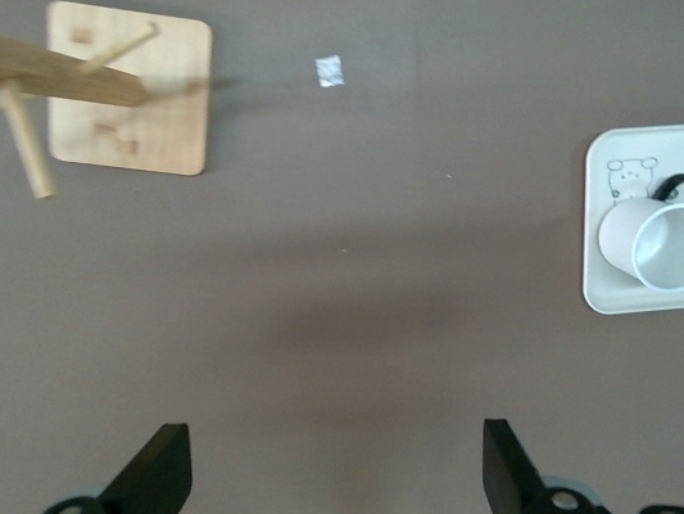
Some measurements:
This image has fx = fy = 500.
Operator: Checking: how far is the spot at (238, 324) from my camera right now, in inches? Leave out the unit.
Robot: 23.4
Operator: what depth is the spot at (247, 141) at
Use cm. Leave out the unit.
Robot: 54.6
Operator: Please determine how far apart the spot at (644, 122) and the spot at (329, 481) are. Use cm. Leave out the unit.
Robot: 57.7
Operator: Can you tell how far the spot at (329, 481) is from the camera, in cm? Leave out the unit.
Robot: 64.3
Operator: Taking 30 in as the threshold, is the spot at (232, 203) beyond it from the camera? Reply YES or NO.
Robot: NO
